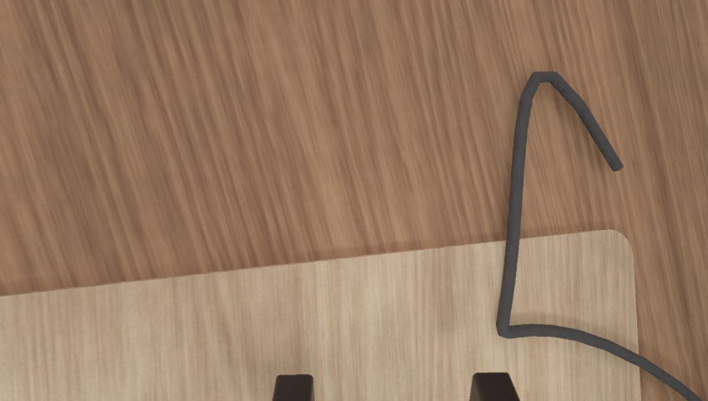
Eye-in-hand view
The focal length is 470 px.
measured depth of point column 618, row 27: 7 in
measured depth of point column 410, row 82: 6 in
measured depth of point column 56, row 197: 4 in
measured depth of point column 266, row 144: 5 in
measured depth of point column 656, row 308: 7 in
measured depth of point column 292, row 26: 5 in
